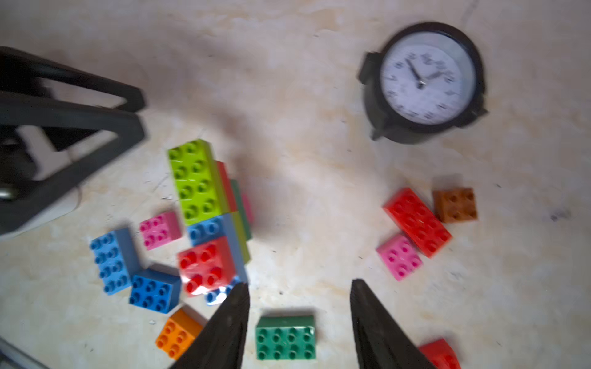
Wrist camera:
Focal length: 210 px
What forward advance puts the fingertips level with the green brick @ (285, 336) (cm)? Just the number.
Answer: 6.5
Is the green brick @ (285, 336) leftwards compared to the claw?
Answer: Yes
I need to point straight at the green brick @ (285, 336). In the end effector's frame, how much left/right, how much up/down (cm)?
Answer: left by 1.3 / down by 14.6
